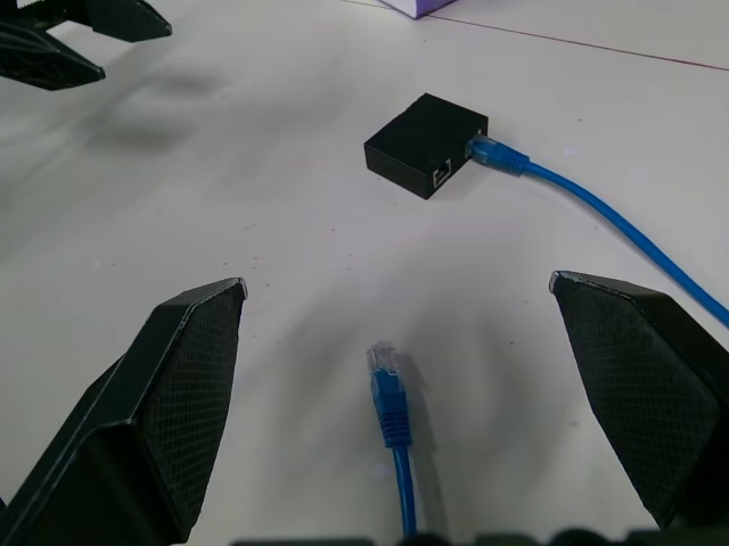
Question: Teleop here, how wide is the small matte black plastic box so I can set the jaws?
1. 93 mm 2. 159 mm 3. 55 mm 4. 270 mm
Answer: 3

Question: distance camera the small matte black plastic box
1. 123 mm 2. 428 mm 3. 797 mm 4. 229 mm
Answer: 4

